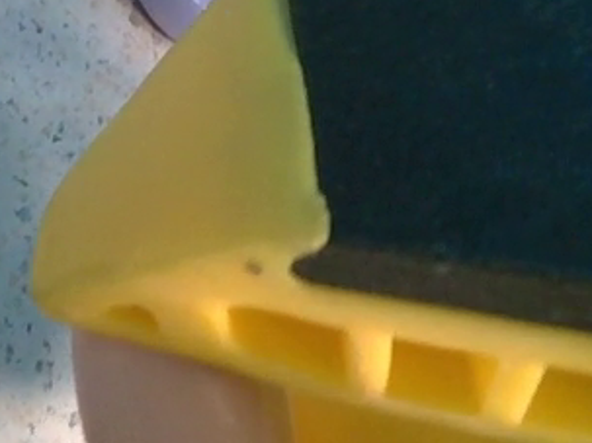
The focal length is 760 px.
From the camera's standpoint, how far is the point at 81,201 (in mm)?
73

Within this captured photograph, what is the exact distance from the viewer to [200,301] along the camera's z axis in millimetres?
61

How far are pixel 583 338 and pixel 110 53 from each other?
169mm

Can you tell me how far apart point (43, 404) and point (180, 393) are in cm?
8.2

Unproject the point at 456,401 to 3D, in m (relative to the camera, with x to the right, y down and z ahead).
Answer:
(0.013, 0.015, 0.064)

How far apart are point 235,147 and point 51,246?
0.079 feet

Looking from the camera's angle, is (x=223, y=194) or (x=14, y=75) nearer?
(x=223, y=194)

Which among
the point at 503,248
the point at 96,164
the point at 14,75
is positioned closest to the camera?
the point at 503,248

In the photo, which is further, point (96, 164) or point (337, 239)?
point (96, 164)

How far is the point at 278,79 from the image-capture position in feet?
0.21

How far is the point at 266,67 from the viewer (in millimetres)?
64

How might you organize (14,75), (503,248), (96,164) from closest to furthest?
(503,248) → (96,164) → (14,75)

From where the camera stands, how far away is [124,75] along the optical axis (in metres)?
0.20

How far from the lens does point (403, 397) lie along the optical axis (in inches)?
2.58

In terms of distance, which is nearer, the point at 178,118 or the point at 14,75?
the point at 178,118

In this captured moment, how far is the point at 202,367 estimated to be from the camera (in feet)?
0.24

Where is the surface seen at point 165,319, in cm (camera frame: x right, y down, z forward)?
(-1.1, 0.9, 6.5)

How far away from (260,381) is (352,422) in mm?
38

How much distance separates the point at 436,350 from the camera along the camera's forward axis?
0.06 m

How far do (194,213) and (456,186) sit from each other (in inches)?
0.79

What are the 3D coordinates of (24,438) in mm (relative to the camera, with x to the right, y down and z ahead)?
(-51, 41, 136)

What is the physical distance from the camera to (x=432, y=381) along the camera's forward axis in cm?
6.4

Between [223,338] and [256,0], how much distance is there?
30mm
